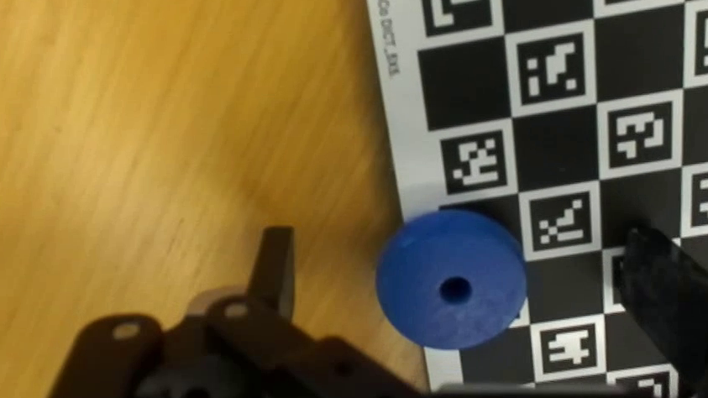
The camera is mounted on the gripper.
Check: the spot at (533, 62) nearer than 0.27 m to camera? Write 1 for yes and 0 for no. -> 1
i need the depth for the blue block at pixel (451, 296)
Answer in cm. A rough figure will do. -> 16 cm
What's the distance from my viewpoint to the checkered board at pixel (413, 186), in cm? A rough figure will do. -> 15 cm
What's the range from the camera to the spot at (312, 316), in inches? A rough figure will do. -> 7 in
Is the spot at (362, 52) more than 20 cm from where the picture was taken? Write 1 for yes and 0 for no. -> 0
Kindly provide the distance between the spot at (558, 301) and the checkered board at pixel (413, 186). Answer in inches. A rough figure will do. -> 2 in
